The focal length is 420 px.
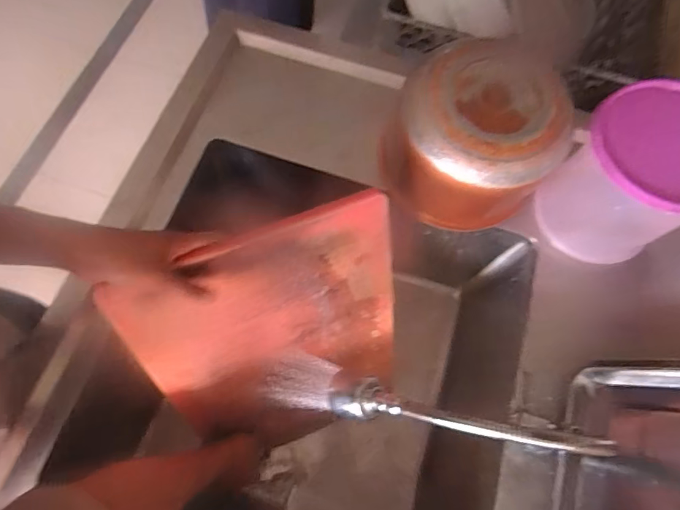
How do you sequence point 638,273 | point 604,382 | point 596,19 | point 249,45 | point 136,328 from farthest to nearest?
point 596,19, point 249,45, point 638,273, point 604,382, point 136,328

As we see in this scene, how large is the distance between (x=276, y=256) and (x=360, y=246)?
0.104 metres

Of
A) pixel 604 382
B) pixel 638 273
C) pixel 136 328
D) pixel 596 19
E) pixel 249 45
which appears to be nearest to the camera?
pixel 136 328

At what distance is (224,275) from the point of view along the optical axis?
1.474 feet

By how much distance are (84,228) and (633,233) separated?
2.034ft

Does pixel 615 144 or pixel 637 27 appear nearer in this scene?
pixel 615 144

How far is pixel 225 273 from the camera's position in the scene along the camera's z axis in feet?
1.471

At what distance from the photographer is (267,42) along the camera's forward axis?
2.245 ft

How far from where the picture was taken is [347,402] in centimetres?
45.1

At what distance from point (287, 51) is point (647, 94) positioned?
19.51 inches

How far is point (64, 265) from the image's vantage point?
0.384 meters

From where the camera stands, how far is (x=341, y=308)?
554mm

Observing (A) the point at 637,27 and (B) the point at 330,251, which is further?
(A) the point at 637,27

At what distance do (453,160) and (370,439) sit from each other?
52.6 centimetres

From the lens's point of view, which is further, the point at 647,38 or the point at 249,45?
the point at 647,38

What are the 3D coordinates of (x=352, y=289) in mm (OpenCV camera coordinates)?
(15, 44, 540)

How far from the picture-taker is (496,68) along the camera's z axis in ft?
1.695

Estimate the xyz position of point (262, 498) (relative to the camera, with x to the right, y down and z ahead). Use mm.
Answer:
(-132, 414, 706)

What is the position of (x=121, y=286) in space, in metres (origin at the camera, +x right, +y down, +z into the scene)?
(-0.223, 0.032, 0.414)

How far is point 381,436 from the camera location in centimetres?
76.9

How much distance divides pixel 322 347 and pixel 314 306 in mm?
86

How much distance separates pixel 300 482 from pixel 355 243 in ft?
1.575

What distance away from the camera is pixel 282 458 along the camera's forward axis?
746 millimetres
